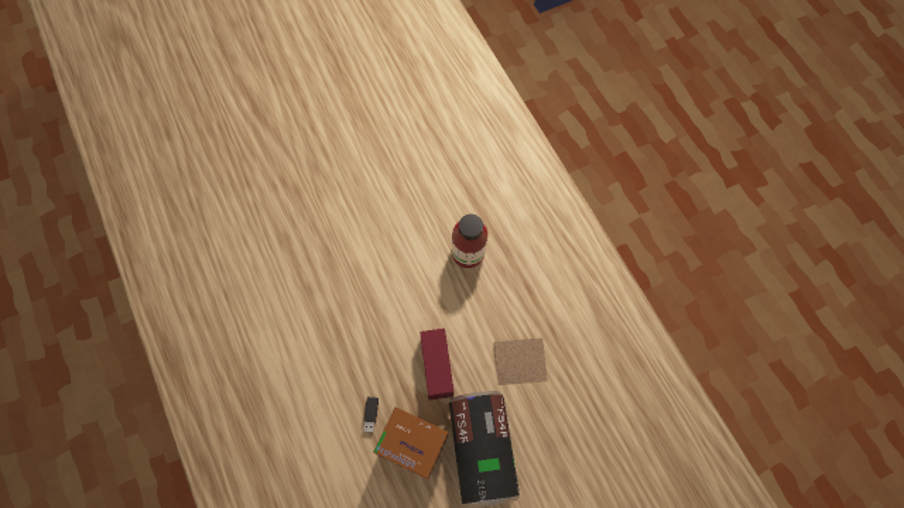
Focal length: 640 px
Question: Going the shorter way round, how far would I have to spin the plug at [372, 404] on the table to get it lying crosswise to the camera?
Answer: about 85 deg

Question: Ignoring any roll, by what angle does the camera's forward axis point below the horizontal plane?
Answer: about 69 deg

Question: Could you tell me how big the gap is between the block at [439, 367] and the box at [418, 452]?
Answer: about 2.9 centimeters

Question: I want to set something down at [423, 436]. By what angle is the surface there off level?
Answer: about 0 deg

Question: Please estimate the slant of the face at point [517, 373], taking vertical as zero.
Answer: about 80 deg

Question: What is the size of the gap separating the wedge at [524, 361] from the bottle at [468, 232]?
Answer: about 10.6 centimeters

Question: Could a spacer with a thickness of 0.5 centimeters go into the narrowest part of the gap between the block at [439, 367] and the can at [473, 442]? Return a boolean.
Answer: true

